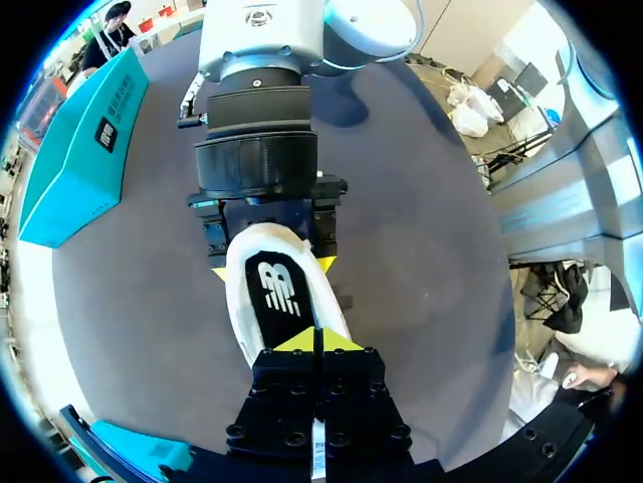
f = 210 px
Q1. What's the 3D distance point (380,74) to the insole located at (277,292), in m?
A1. 0.459 meters

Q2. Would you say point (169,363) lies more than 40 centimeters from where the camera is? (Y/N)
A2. N

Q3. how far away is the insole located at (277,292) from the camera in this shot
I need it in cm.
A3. 20.2 centimeters

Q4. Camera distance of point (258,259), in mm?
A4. 203 millimeters

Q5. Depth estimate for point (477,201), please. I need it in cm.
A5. 30.0 centimeters

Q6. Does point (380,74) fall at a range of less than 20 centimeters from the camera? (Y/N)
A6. N

